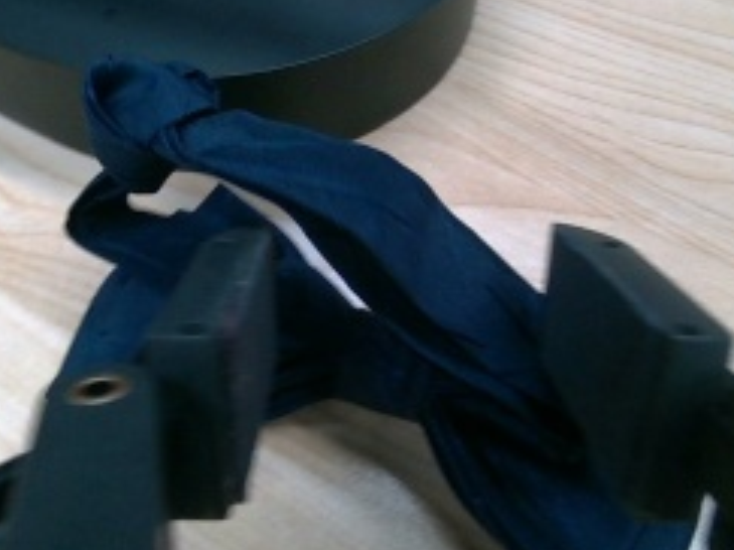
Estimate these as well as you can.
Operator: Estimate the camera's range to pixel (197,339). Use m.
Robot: It's roughly 0.07 metres from the lens.
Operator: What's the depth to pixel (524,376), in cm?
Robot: Roughly 10 centimetres.
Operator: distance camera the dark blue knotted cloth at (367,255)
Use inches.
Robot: The camera is 4 inches from the dark blue knotted cloth at (367,255).
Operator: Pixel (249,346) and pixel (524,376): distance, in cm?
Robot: The distance is about 4 centimetres.
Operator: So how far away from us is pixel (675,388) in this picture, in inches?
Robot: 3 inches.
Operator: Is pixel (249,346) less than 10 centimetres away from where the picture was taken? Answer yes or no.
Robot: yes
